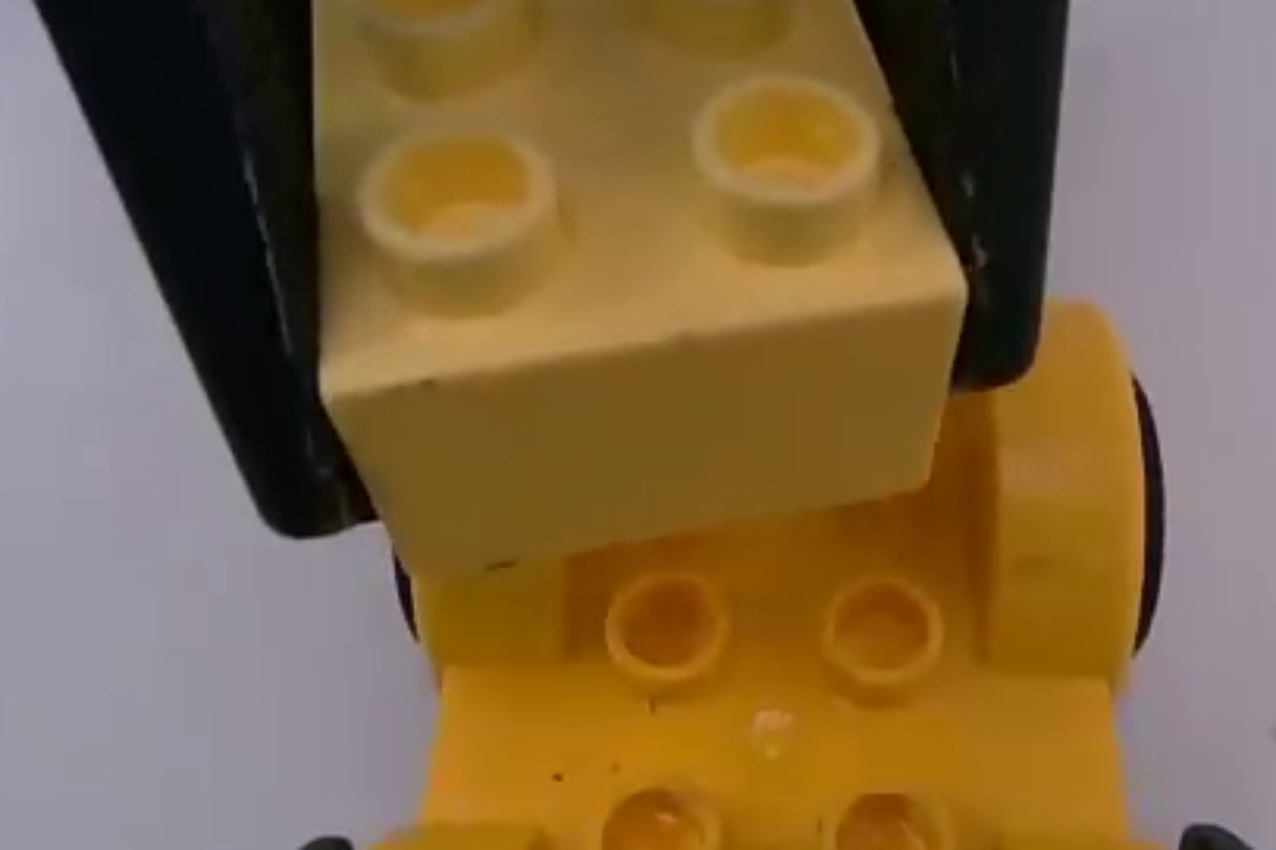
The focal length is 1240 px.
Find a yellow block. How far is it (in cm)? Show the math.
Location: (644, 293)
Edge pixels: (323, 275), (912, 167)
Apparent span = √((912 - 323)² + (275 - 167)²) = 599 px
True span ≈ 3.1 cm
Distance = focal length × true span / apparent span = 1240 × 3.1 / 599 = 6.4 cm
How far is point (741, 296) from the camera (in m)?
0.061
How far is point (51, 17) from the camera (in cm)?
5.1
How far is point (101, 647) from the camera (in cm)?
11.9
